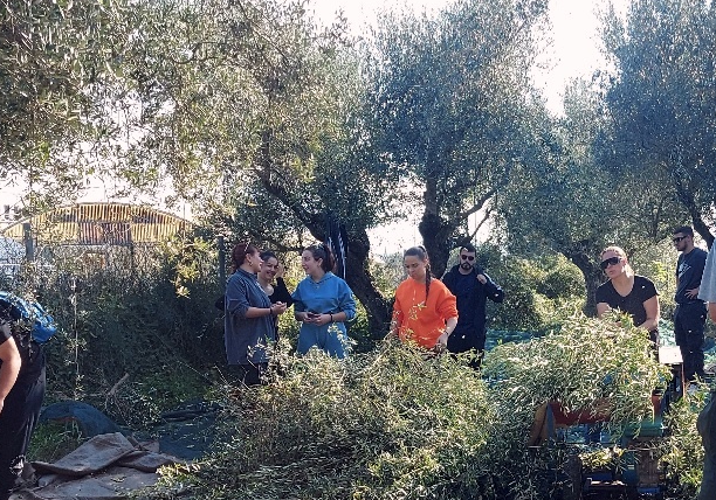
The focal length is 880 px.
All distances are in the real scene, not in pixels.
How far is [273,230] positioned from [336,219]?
1.15m

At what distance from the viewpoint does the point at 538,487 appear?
5.18 metres

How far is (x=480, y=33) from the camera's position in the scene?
15.3 metres

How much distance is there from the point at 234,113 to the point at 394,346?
242 cm

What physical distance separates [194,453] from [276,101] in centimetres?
336

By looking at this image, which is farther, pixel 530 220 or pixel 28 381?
pixel 530 220

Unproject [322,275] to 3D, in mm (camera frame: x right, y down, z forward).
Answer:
(-307, 221, 7674)

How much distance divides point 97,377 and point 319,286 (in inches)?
154

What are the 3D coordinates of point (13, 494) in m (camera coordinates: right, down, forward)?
(-2.34, 1.67, 6.04)

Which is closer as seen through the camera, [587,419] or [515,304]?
[587,419]

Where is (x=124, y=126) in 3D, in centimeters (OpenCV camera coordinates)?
(-167, -88, 647)

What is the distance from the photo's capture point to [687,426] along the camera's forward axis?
204 inches

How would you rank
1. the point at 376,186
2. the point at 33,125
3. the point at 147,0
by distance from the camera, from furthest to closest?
the point at 376,186 → the point at 147,0 → the point at 33,125

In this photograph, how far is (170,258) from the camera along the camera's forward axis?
1273 cm

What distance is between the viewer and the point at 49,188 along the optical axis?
627 centimetres

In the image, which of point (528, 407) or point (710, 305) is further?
point (528, 407)

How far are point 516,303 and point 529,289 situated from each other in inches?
24.0

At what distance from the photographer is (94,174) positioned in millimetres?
6506

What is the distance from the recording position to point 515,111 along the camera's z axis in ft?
50.8

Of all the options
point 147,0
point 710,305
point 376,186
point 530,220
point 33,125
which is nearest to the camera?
point 710,305

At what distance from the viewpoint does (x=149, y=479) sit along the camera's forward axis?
6.82 metres

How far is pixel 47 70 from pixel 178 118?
1.66 metres

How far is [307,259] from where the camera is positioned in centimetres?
763
